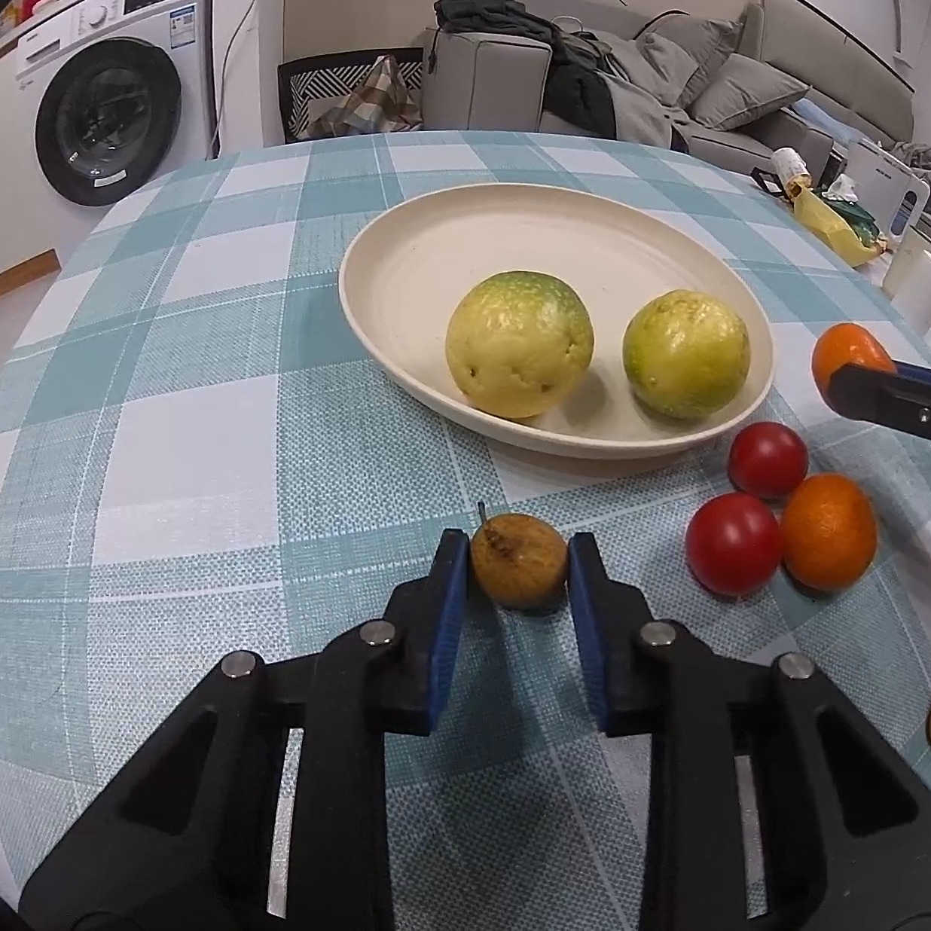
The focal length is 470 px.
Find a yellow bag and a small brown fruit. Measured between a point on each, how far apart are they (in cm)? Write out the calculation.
Yellow bag: at (813, 212), depth: about 59.8 cm
Small brown fruit: at (520, 558), depth: about 11.0 cm
Offset in the image plane: about 62.8 cm
Depth offset = 59.8 - 11.0 = 48.8 cm
Straight-line distance = sqrt(offset in the image plane^2 + depth offset^2) = sqrt(62.8^2 + 48.8^2) = 79.5 cm
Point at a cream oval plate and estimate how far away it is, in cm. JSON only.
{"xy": [410, 266], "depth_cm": 21.4}
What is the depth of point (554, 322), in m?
0.134
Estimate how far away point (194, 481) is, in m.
0.131
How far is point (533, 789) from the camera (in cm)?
9.1
